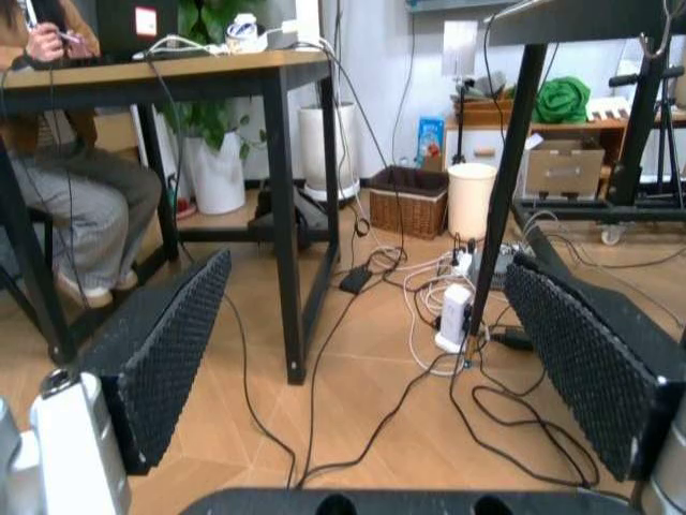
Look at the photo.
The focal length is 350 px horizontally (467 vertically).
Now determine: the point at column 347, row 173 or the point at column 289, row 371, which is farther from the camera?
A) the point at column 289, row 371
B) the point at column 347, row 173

B

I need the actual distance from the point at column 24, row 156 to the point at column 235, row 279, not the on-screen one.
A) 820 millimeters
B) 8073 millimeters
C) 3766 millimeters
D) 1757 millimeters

A

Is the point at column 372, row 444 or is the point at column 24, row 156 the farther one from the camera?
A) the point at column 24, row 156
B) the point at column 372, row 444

A

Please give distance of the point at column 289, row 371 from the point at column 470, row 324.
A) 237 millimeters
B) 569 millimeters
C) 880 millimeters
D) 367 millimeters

B

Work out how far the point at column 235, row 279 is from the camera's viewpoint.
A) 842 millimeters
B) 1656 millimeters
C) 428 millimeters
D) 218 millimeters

B

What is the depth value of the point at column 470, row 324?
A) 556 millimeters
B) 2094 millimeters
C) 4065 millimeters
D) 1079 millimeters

D

